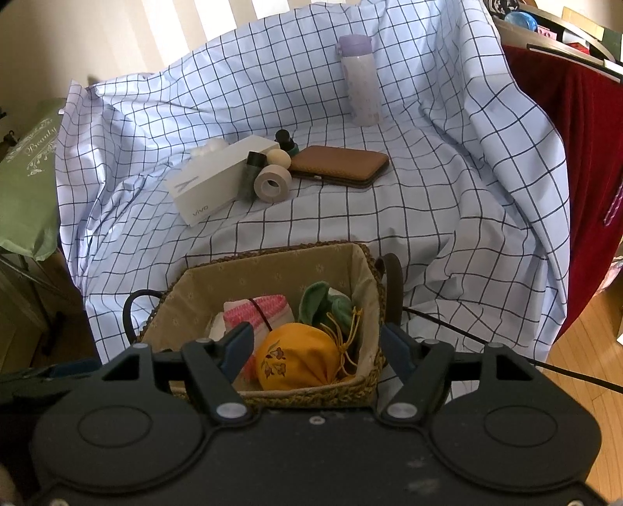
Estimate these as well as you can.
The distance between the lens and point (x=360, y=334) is 251 millimeters.
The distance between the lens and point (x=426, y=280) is 303 millimeters.
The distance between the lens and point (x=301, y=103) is 563 millimeters.
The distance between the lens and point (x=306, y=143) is 514 millimeters.
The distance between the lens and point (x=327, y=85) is 537 millimeters.
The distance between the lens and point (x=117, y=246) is 411 millimeters.
